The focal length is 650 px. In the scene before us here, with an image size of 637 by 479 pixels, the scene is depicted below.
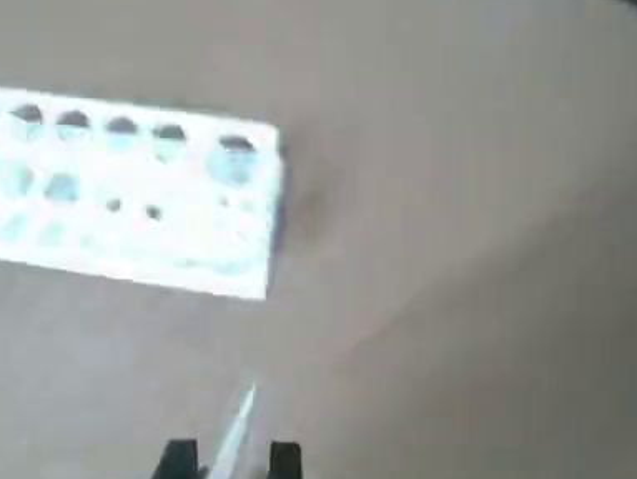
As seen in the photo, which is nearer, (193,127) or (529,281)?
(193,127)

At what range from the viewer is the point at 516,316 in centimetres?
44.8

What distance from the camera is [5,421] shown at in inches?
17.40

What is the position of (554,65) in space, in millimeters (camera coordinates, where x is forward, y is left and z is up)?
(461, -161, 119)

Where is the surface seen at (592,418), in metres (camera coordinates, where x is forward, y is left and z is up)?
(0.442, -0.184, -0.121)

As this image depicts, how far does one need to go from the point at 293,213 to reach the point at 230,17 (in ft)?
0.49

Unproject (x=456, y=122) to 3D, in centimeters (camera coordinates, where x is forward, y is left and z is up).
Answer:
(45.8, -9.4, 8.1)

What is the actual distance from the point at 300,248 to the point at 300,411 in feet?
0.37

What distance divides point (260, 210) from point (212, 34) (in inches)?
6.81

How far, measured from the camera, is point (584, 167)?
0.46 m

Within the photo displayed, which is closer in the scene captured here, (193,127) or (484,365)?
(193,127)

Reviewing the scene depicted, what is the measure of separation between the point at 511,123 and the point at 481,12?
3.19 inches

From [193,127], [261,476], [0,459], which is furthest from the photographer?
[0,459]

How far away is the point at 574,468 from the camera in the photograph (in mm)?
440

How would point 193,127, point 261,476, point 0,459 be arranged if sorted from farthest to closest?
point 0,459 > point 193,127 > point 261,476

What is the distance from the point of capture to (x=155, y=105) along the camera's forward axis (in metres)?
0.46

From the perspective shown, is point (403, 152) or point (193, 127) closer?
point (193, 127)

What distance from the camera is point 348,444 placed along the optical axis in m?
0.44

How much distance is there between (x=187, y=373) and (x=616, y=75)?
36.0cm

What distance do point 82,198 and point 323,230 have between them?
6.58 inches

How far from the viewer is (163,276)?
0.45 m

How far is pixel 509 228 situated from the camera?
45.2 centimetres

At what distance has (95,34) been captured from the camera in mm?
463
